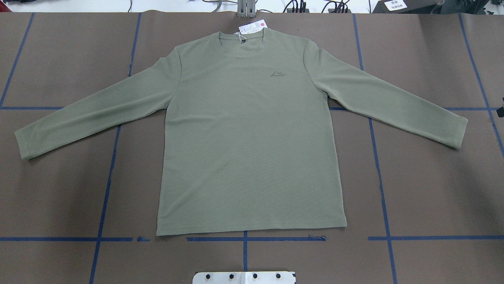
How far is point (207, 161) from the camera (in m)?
0.829
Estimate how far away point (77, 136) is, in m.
0.851
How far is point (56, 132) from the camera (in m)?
0.857
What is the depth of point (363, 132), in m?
0.871
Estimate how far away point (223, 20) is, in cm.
102.4
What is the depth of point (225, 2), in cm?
119.8
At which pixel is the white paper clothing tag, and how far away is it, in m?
(258, 25), 1.021 m
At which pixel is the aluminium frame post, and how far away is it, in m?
(245, 8), 0.991 m
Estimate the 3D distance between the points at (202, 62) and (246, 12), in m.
0.252
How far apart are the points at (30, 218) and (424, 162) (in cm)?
114.8
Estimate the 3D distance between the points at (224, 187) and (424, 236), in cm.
57.5
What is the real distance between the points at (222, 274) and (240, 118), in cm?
45.2
